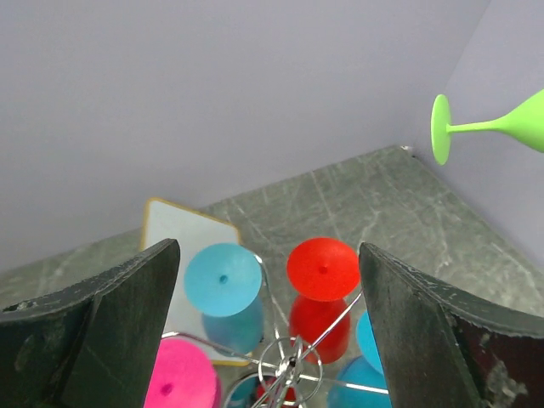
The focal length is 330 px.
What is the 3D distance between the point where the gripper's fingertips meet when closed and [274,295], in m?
0.552

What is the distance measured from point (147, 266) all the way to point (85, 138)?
52.1cm

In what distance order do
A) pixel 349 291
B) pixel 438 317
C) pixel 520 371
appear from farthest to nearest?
pixel 349 291 → pixel 438 317 → pixel 520 371

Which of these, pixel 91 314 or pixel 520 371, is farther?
pixel 91 314

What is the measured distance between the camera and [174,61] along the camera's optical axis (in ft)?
1.718

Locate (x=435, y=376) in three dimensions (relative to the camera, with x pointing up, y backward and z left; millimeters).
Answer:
(-41, -79, -39)

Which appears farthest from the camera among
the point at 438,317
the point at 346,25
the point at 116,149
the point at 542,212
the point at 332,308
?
the point at 542,212

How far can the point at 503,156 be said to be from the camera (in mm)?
810

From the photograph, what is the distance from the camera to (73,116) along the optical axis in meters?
0.508

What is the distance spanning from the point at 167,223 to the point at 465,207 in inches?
29.99

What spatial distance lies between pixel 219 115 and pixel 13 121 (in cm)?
32.3

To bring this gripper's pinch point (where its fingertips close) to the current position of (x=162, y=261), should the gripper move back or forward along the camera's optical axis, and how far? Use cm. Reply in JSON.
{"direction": "back", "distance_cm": 2.1}

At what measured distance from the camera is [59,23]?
418mm

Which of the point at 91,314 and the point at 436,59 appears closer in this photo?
the point at 91,314

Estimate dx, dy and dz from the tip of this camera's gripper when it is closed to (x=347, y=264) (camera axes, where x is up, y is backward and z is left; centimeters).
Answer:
(-4.1, -18.8, -7.6)

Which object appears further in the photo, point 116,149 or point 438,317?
point 116,149

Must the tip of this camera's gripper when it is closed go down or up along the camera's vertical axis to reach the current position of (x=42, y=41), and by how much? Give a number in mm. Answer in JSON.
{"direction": "up", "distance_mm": 230}

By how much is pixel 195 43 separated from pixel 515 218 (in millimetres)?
847

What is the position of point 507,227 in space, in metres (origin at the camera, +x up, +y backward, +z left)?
(-0.055, -0.856, -0.613)

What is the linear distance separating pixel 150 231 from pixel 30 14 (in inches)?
13.57

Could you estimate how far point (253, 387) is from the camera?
1.793 feet

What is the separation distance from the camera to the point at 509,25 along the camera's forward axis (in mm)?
719

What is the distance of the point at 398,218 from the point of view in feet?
2.756

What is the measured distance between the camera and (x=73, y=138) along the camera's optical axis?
533mm

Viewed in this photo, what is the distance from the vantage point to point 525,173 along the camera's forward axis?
776mm

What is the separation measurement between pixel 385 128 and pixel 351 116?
0.168 m

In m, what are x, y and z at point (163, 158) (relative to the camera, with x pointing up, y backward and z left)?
(0.093, -0.651, 0.211)
